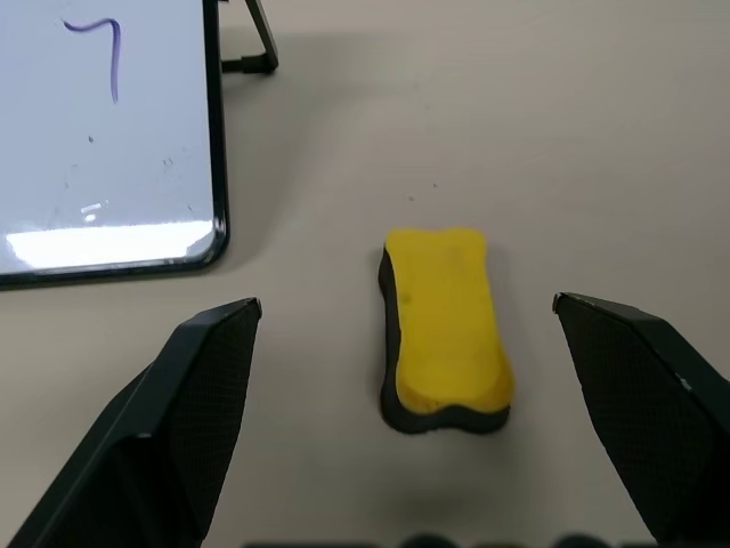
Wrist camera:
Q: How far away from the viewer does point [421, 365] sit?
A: roughly 4.9 inches
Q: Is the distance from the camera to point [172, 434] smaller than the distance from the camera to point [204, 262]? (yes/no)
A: yes
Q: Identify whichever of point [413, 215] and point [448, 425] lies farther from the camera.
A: point [413, 215]
